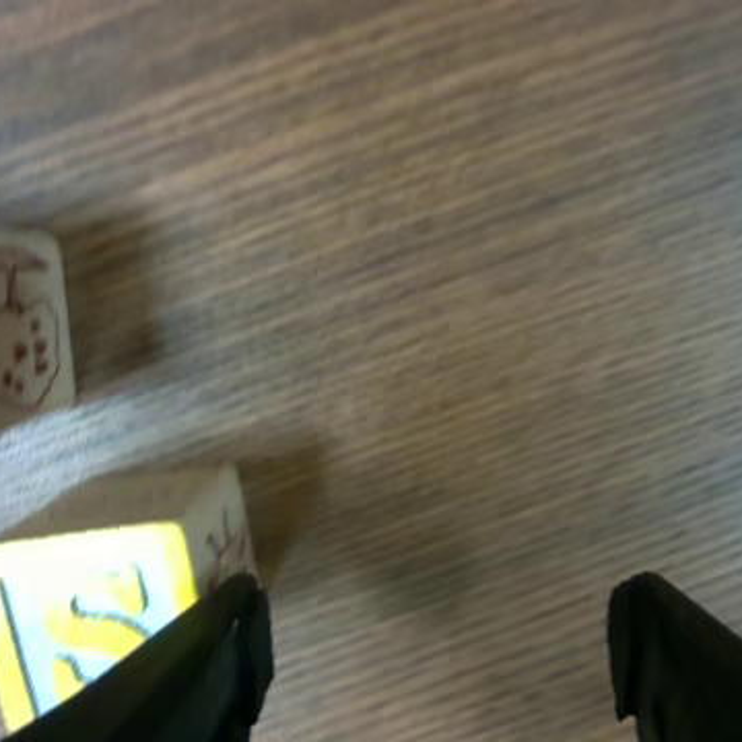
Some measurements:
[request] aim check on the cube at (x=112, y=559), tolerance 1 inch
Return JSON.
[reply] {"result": false}
